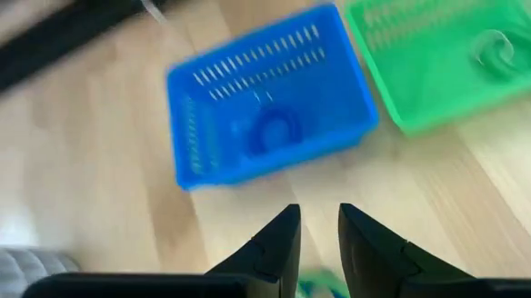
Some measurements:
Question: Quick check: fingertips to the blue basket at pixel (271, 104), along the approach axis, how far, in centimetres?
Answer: Around 18.7 centimetres forward.

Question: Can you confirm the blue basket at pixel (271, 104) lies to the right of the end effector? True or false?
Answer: False

